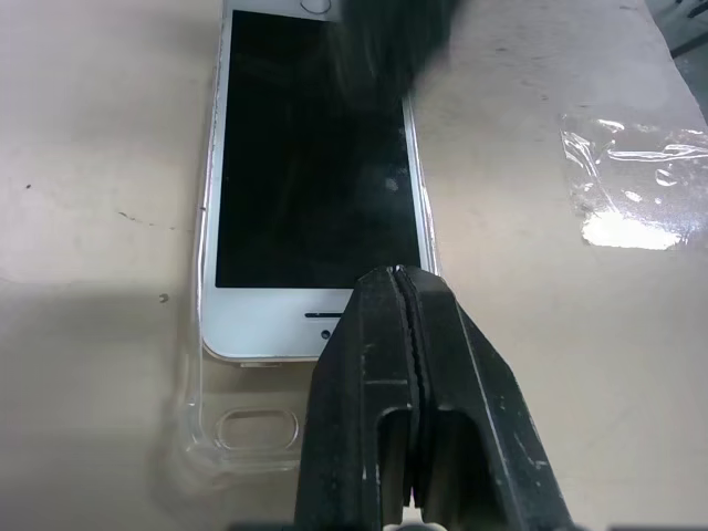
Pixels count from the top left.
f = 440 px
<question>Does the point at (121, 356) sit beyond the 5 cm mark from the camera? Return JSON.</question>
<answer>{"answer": true}</answer>
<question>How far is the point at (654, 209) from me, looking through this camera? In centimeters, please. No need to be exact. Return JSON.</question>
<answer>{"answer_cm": 14}</answer>
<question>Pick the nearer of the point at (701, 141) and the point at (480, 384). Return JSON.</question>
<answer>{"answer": "point at (480, 384)"}</answer>
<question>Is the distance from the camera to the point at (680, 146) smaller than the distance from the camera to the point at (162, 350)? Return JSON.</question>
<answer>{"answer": false}</answer>
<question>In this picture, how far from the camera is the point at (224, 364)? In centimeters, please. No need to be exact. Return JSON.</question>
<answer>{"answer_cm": 10}</answer>
